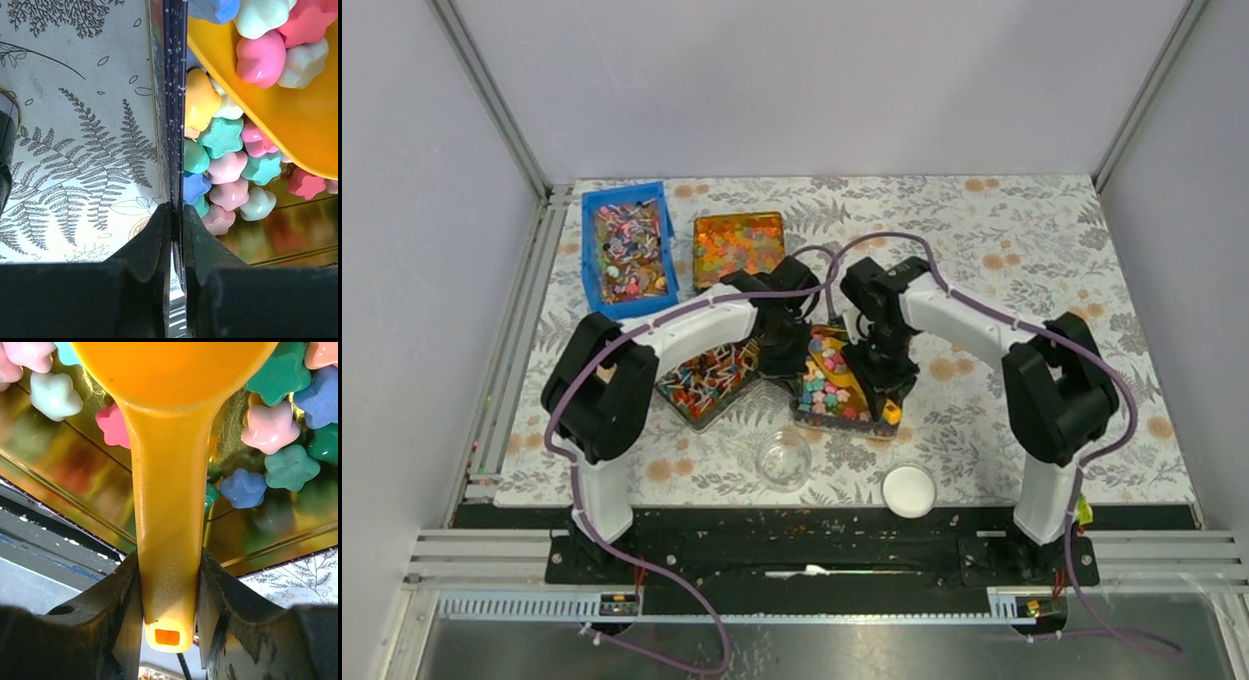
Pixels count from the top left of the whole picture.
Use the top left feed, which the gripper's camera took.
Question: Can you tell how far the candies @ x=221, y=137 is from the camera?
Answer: 13.8 cm.

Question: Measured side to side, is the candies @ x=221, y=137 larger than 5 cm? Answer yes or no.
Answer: No.

